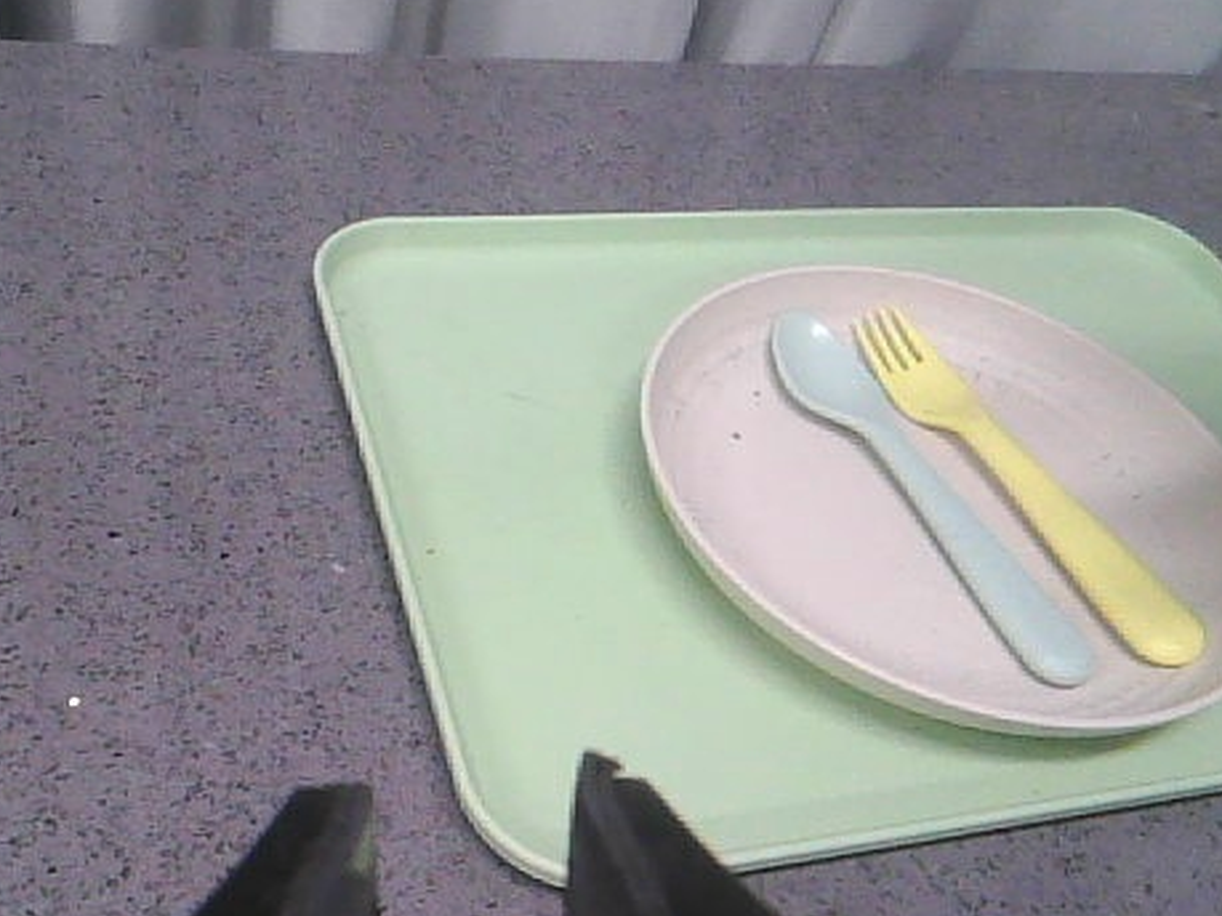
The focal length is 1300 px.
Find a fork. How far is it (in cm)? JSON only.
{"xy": [1127, 595], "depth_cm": 39.8}
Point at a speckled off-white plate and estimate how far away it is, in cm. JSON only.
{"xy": [778, 501], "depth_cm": 41.7}
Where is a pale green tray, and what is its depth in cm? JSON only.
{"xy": [496, 342], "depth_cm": 45.2}
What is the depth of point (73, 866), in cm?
30.3
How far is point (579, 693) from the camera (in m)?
0.357
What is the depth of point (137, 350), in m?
0.423
